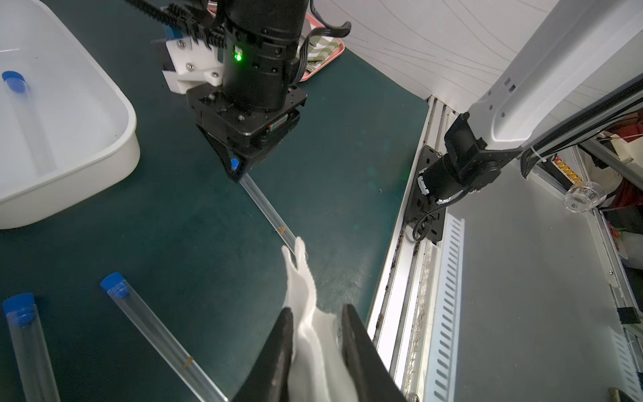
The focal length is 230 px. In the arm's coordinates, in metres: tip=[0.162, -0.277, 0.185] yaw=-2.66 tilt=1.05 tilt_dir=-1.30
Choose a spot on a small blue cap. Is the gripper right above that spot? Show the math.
Small blue cap: pixel (115, 285)
Going straight down, the gripper lands at: (318, 321)
Gap right in the image ≈ -0.139 m
Gap up in the image ≈ 0.036 m
Image right, in the arm's axes = (cos(yaw), sin(yaw)) = (cos(-2.66), sin(-2.66)) = (-0.886, -0.463)
Image up, in the arm's axes = (-sin(yaw), cos(yaw)) = (0.463, -0.886)
Move = gap right × image right + gap up × image up = -0.139 × (-0.886, -0.463) + 0.036 × (0.463, -0.886) = (0.140, 0.032) m
Target = tip + move = (0.162, -0.277) + (0.140, 0.032) = (0.302, -0.245) m
Distance to move = √(0.140² + 0.032²) = 0.144 m
Lined up (within 0.02 m)? 0.144 ≥ 0.02, so no
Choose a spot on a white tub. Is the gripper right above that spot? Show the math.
White tub: pixel (83, 111)
Going straight down, the gripper lands at: (318, 321)
Gap right in the image ≈ -0.244 m
Gap up in the image ≈ 0.221 m
Image right, in the arm's axes = (cos(yaw), sin(yaw)) = (cos(-2.66), sin(-2.66)) = (-0.886, -0.463)
Image up, in the arm's axes = (-sin(yaw), cos(yaw)) = (0.463, -0.886)
Move = gap right × image right + gap up × image up = -0.244 × (-0.886, -0.463) + 0.221 × (0.463, -0.886) = (0.319, -0.083) m
Target = tip + move = (0.162, -0.277) + (0.319, -0.083) = (0.481, -0.360) m
Distance to move = √(0.319² + (-0.083)²) = 0.330 m
Lined up (within 0.02 m)? 0.330 ≥ 0.02, so no
